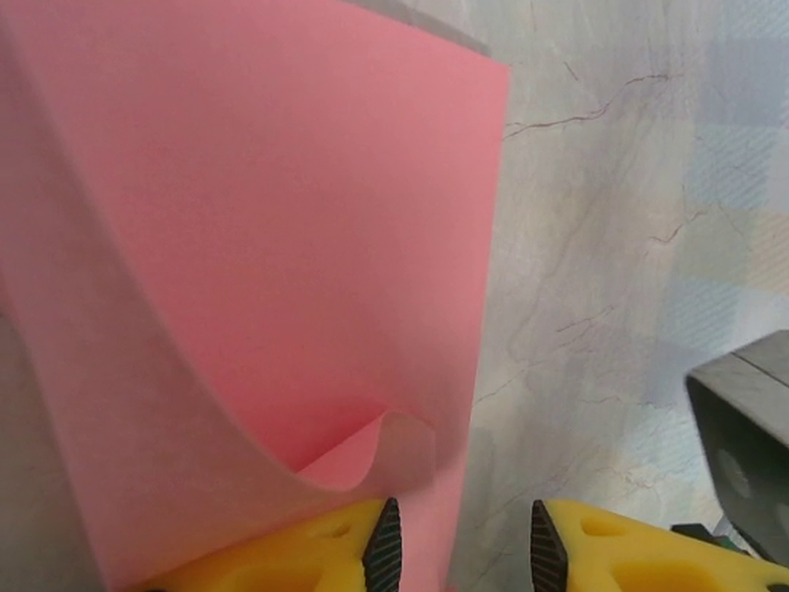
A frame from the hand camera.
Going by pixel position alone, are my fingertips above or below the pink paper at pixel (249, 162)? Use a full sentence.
The fingertips appear below the pink paper at pixel (249, 162) in the 2D image.
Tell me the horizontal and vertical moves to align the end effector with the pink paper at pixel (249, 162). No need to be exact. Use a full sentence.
The in-plane displacement between the gripper axis and the pink paper amounts to 1 inch left and 2 inches up.
